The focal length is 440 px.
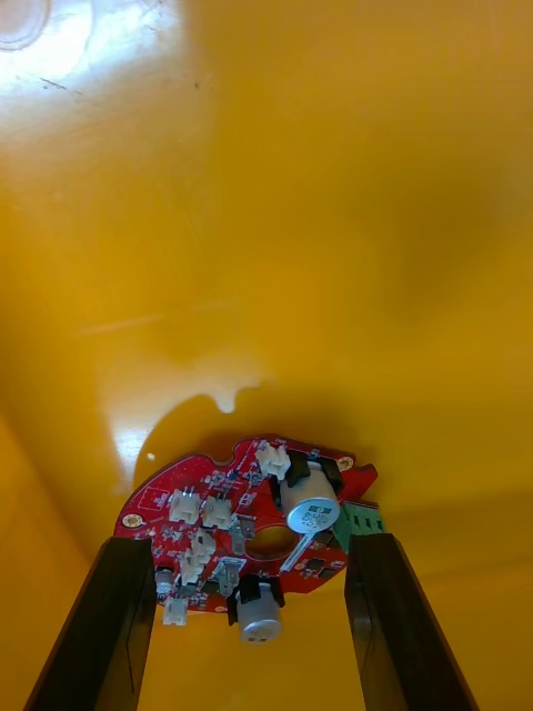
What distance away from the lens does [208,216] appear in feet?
0.367

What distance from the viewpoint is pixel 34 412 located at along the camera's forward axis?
137 mm

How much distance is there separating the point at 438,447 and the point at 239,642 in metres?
0.113

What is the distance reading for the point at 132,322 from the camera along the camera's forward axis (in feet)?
0.409

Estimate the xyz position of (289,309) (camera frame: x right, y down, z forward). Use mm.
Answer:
(9, -10, 124)

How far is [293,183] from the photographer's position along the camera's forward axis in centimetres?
10.9

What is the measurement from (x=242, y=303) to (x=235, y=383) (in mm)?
26

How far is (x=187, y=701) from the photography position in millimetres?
164

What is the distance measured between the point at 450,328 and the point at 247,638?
5.05 inches

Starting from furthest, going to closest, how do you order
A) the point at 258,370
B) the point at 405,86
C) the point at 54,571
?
the point at 54,571, the point at 258,370, the point at 405,86

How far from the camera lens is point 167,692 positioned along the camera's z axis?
0.166 metres

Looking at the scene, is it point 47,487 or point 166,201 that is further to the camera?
point 47,487

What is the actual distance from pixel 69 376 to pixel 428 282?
0.355 feet

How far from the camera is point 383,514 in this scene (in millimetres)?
159

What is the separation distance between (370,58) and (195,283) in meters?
0.068

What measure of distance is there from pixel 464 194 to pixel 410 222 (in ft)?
0.048

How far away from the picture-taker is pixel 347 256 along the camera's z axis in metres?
0.117

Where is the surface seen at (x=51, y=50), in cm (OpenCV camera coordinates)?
(-4.5, -6.5, 9.5)

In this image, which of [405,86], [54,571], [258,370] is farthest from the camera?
[54,571]

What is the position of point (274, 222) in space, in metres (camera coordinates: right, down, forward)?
(0.005, -0.032, 0.113)

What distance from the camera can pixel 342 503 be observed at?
14.8 centimetres

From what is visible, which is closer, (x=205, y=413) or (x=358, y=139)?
(x=358, y=139)

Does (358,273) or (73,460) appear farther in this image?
(73,460)
